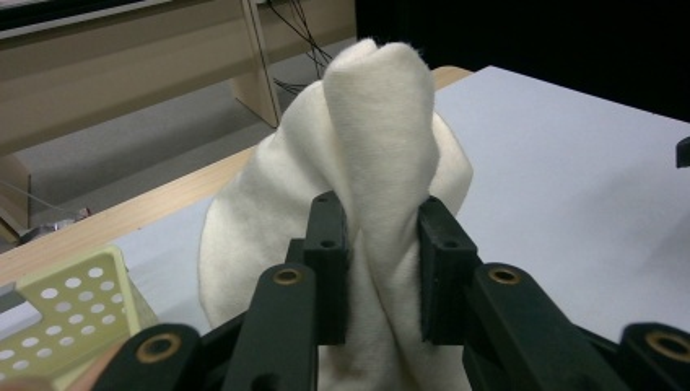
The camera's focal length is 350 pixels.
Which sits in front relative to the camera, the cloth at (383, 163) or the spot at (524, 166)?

the cloth at (383, 163)

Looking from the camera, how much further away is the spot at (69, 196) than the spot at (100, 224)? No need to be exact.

120 centimeters

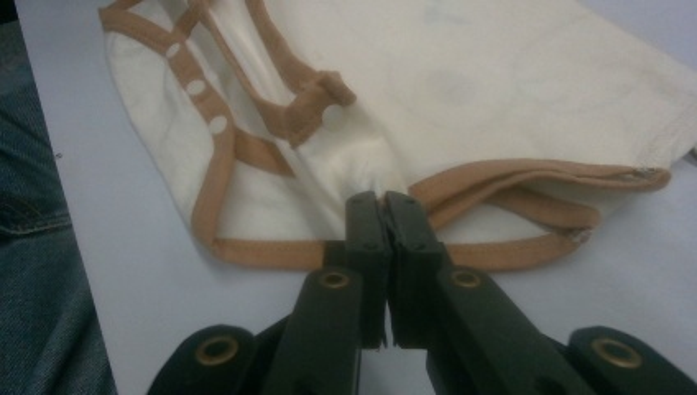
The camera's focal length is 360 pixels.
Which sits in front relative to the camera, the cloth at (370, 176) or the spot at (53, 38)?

the cloth at (370, 176)

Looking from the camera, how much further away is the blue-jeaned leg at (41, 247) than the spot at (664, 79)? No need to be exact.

3 centimeters

